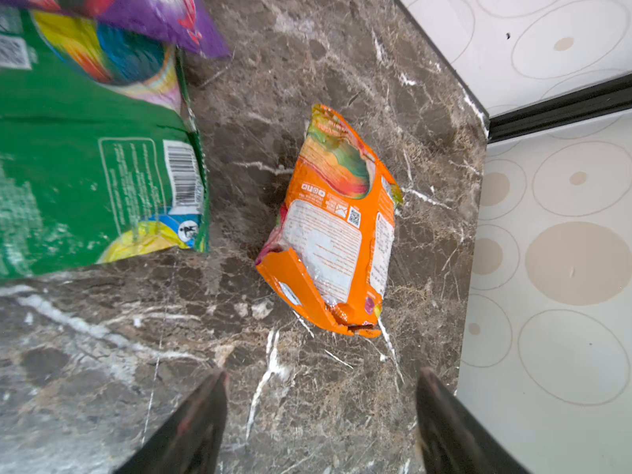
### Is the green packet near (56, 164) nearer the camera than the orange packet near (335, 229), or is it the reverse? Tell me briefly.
The green packet.

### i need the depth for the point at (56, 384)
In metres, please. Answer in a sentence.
The depth is 0.132 metres.

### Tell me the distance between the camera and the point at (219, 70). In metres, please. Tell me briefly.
About 0.175 metres from the camera.

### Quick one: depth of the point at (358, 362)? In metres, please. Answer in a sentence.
It's roughly 0.246 metres from the lens.

